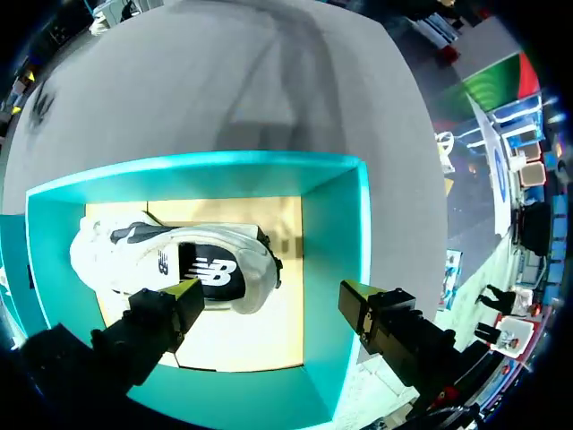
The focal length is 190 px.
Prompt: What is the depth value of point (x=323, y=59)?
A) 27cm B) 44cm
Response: A)

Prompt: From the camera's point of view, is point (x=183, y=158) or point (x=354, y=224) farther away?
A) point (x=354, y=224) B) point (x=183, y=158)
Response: A)

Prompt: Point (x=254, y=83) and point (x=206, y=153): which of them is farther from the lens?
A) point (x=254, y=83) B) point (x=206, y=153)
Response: A)

